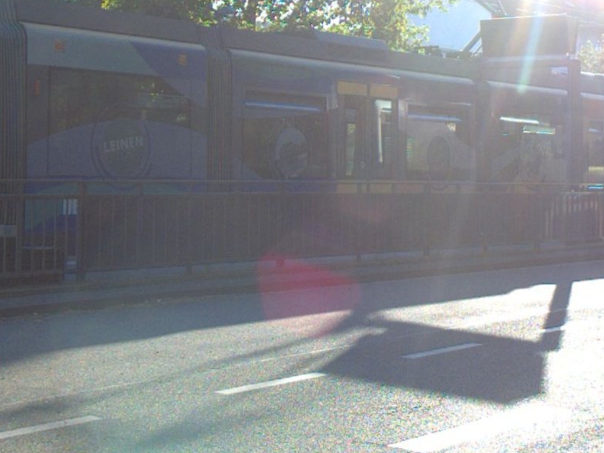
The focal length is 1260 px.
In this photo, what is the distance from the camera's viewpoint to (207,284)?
13242 mm

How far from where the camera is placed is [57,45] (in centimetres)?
1535

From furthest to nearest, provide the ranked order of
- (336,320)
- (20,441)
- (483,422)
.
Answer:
1. (336,320)
2. (483,422)
3. (20,441)

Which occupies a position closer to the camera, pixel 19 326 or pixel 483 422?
pixel 483 422

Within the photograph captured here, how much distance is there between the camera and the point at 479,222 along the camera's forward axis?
17521 mm

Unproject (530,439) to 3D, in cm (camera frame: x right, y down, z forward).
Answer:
(122, 108, 672)

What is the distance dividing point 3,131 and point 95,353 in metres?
5.83

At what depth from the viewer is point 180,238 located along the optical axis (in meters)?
13.4

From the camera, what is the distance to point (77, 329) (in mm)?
10767

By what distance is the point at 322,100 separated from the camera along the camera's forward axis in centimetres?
1899

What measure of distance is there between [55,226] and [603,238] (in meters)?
9.34

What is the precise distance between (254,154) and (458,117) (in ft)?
17.9

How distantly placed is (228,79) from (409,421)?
10.7 m

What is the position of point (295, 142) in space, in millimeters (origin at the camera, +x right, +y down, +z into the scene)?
(-96, -1186, 18600)

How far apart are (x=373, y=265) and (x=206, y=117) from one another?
3346 millimetres

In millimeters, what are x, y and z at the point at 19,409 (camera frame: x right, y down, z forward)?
(-1658, 1015, 7614)

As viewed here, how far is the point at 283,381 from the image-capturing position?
8535mm

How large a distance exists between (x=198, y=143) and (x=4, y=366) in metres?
8.41

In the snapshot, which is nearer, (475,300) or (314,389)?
(314,389)

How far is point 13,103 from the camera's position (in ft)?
48.9

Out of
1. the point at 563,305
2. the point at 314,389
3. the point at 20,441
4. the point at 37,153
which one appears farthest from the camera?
the point at 37,153

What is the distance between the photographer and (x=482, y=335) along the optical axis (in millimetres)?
10748

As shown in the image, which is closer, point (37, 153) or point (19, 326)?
point (19, 326)
